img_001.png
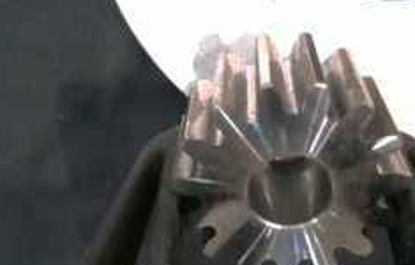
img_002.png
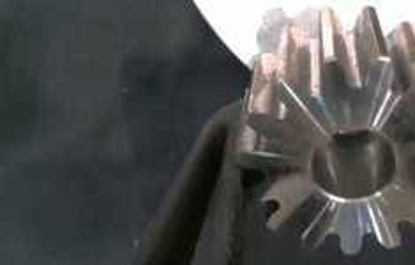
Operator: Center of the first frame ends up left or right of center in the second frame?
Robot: right
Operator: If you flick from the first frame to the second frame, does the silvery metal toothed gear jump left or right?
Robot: right
